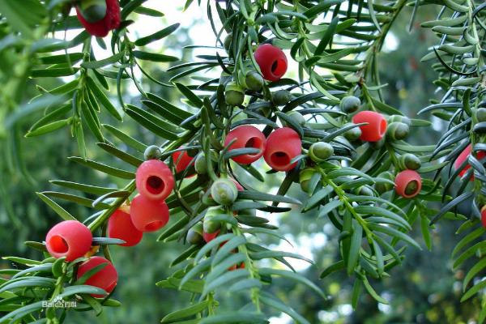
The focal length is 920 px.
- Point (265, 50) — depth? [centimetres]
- 21.1 centimetres
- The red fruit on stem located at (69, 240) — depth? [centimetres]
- 19.9 centimetres
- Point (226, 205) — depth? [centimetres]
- 18.7 centimetres
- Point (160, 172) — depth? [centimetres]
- 19.6 centimetres
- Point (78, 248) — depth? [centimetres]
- 20.1 centimetres
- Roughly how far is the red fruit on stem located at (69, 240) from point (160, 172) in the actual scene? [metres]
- 0.025 metres
